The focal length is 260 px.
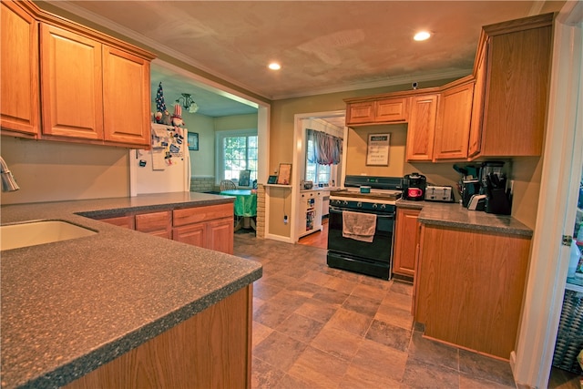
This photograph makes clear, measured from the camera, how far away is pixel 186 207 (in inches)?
97.5

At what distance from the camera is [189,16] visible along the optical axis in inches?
86.4

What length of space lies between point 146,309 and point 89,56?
7.54ft

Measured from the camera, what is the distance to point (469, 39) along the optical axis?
2436 mm

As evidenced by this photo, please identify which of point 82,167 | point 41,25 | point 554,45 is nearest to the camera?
point 554,45

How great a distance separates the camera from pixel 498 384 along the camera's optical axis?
1.55m

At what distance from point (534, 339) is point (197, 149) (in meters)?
6.18

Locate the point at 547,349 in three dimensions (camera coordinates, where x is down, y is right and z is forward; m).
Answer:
(0.88, 1.46, 1.50)

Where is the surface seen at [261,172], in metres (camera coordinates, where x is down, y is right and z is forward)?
(-0.38, -0.52, 4.64)

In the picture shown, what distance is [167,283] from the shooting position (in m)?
0.70

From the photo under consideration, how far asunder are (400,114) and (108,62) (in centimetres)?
298

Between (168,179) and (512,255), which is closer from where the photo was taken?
(512,255)

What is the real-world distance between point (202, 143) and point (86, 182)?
407 cm

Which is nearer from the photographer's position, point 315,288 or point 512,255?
point 512,255

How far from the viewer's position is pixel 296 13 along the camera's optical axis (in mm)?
2096

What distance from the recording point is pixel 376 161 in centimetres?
367

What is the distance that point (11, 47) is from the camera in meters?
1.60

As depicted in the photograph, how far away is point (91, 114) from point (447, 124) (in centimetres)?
329

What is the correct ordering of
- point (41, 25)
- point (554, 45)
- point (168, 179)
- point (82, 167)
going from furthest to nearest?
point (168, 179) → point (82, 167) → point (41, 25) → point (554, 45)

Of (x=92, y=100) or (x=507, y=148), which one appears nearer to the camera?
(x=507, y=148)

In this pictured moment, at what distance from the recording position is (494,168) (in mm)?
2420

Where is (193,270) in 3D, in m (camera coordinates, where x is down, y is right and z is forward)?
(0.23, -0.30, 0.80)

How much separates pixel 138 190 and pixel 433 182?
135 inches
